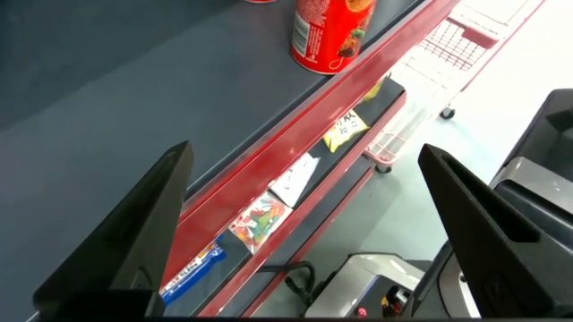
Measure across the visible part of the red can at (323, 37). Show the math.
Real size ≈ 6.1 cm
Endpoints: (293, 37), (363, 37)
Size in the image = 363 − 293 = 70 px
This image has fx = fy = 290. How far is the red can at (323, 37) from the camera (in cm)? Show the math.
Distance from the camera = focal length × real size / size in the image = 290 × 6.1 / 70 = 25.3 cm
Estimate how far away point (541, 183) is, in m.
0.39
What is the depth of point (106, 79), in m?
0.25
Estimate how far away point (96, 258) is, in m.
0.07
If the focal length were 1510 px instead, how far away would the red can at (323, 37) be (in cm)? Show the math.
Distance from the camera = focal length × real size / size in the image = 1510 × 6.1 / 70 = 131.6 cm
